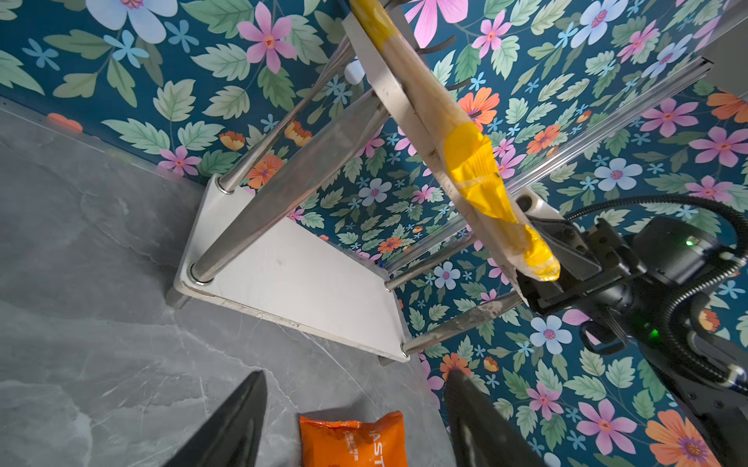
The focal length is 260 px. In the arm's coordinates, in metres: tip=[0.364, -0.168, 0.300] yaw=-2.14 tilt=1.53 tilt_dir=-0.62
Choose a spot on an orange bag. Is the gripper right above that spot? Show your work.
Orange bag: at (336, 443)
Going straight down, the gripper lands: below the image
Error right in the image ~ 0.224 m
Error up in the image ~ 0.119 m
Image right, in the arm's axes = (cos(yaw), sin(yaw)) = (cos(-2.14), sin(-2.14)) = (-0.539, -0.842)
Image up, in the arm's axes = (-sin(yaw), cos(yaw)) = (0.842, -0.539)
Move = error right * image right + error up * image up = 0.224 * (-0.539, -0.842) + 0.119 * (0.842, -0.539) = (-0.021, -0.253) m
New position = tip + move = (0.364, -0.168) + (-0.021, -0.253) = (0.343, -0.421) m
Distance to move = sqrt((-0.021)**2 + (-0.253)**2) = 0.254 m
Lined up (within 0.02 m)? 0.254 >= 0.02, so no
